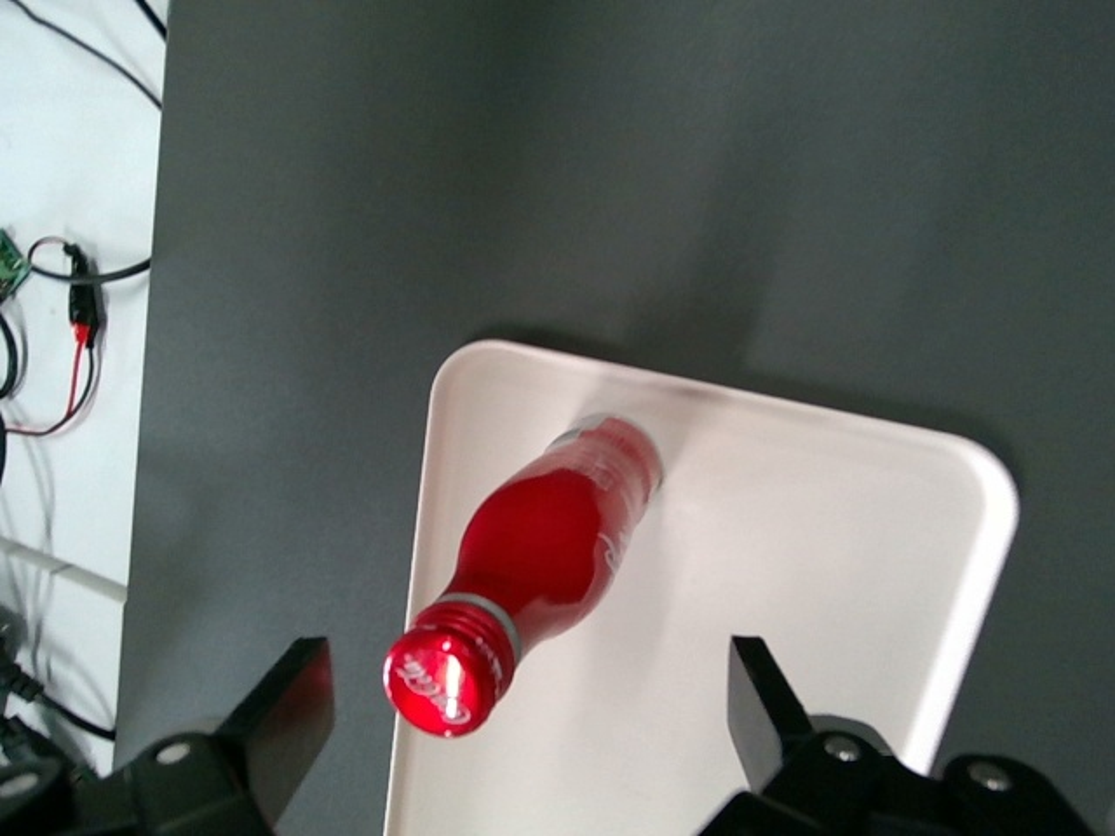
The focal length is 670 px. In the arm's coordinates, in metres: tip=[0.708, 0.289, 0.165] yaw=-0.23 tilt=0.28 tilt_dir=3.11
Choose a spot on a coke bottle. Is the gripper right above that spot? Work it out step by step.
Coke bottle: at (554, 546)
Where the gripper would land: (586, 554)
Error right in the image ≈ -0.008 m
Error up in the image ≈ 0.004 m
Image right, in the arm's axes = (cos(yaw), sin(yaw)) = (cos(-0.23), sin(-0.23)) = (0.974, -0.228)
Image up, in the arm's axes = (-sin(yaw), cos(yaw)) = (0.228, 0.974)
Move = error right × image right + error up × image up = -0.008 × (0.974, -0.228) + 0.004 × (0.228, 0.974) = (-0.007, 0.006) m
New position = tip + move = (0.708, 0.289) + (-0.007, 0.006) = (0.701, 0.295) m
Length of the move = √((-0.007)² + 0.006²) = 0.009 m
Lined up (within 0.02 m)? 0.009 < 0.02, so yes
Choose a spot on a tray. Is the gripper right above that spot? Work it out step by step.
Tray: at (800, 575)
Where the gripper would land: (586, 554)
Error right in the image ≈ 0.073 m
Error up in the image ≈ -0.052 m
Image right, in the arm's axes = (cos(yaw), sin(yaw)) = (cos(-0.23), sin(-0.23)) = (0.974, -0.228)
Image up, in the arm's axes = (-sin(yaw), cos(yaw)) = (0.228, 0.974)
Move = error right × image right + error up × image up = 0.073 × (0.974, -0.228) + (-0.052) × (0.228, 0.974) = (0.059, -0.067) m
New position = tip + move = (0.708, 0.289) + (0.059, -0.067) = (0.767, 0.222) m
Length of the move = √(0.059² + (-0.067)²) = 0.089 m
Lined up (within 0.02 m)? 0.089 ≥ 0.02, so no
